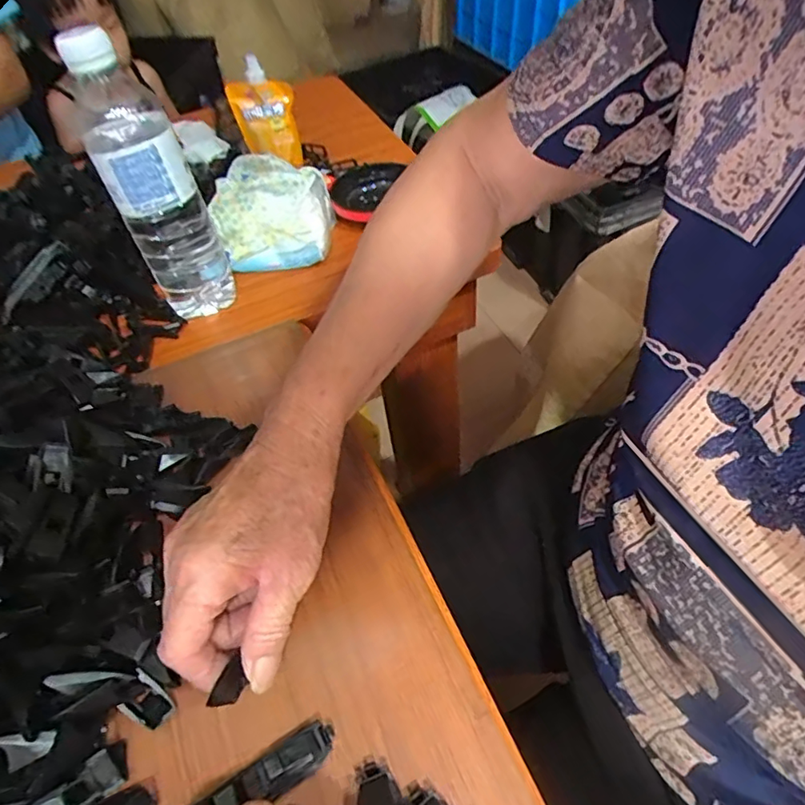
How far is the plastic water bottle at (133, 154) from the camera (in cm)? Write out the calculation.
Edge pixels: (75, 29), (217, 313)
Actual size ~ 24.8 cm
Size in the image = sqrt((217 - 75)**2 + (313 - 29)**2) = 318 px
Focal length ~ 550 px
Distance = focal length * actual size / size in the image = 550 * 24.8 / 318 = 42.9 cm
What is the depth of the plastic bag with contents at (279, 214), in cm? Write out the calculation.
Edge pixels: (209, 211), (334, 212)
Actual size ~ 12.0 cm
Size in the image = sqrt((334 - 209)**2 + (212 - 211)**2) = 125 px
Distance = focal length * actual size / size in the image = 550 * 12.0 / 125 = 52.8 cm
